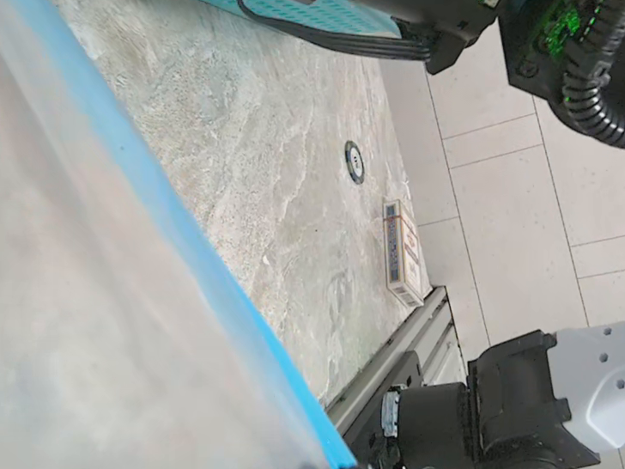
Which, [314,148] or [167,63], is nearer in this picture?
[167,63]

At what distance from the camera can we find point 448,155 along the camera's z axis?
2.425 ft

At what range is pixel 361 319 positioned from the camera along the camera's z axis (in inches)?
18.64

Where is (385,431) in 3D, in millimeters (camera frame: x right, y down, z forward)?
(54, 131, 435)

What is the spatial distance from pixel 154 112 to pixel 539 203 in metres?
0.561

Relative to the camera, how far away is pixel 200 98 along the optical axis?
32.1 centimetres

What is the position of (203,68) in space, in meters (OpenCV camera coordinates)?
(-0.063, -0.091, 0.328)

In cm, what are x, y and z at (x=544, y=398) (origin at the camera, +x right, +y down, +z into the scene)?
(15.5, 10.0, 39.1)

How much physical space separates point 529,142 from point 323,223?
382 mm

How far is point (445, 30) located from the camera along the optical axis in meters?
0.203

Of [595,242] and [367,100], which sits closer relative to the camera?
[367,100]

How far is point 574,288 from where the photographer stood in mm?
715

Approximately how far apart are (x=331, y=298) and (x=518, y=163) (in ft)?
1.295

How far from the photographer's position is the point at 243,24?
0.380 metres

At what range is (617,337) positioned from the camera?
14.71 inches

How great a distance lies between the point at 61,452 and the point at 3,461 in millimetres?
20

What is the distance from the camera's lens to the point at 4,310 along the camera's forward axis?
7.67 inches

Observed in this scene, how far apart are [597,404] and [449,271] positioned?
1.333ft

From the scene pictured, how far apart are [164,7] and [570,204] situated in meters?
0.564

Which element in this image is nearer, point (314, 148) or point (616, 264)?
point (314, 148)

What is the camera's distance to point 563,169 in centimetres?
69.0

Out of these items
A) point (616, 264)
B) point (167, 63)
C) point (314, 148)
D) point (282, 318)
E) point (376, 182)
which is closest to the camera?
point (167, 63)

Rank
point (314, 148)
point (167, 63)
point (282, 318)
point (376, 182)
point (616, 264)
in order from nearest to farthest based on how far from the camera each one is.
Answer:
point (167, 63), point (282, 318), point (314, 148), point (376, 182), point (616, 264)
